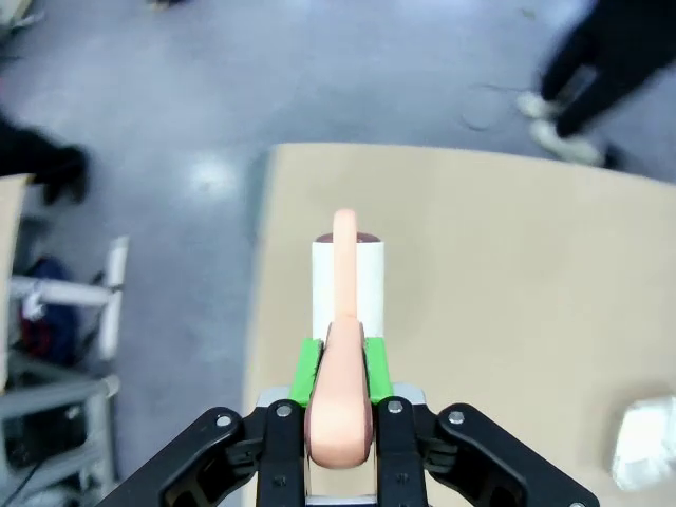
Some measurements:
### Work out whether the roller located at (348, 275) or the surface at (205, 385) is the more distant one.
surface at (205, 385)

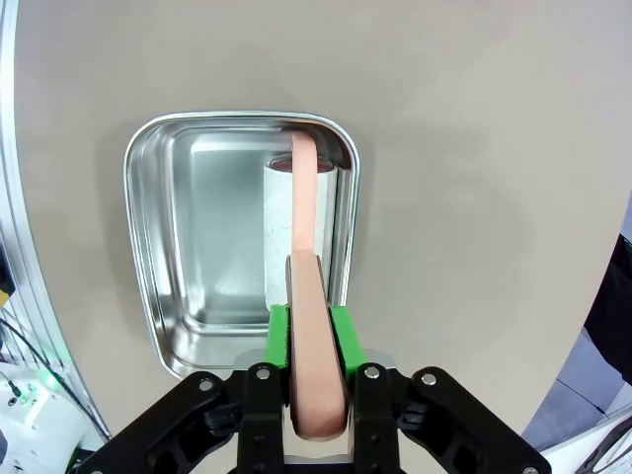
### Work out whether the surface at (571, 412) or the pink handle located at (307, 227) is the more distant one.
surface at (571, 412)

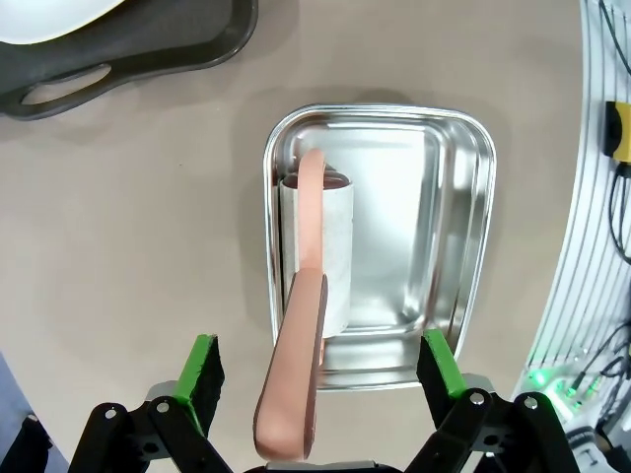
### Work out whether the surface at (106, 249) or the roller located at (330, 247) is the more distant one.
surface at (106, 249)

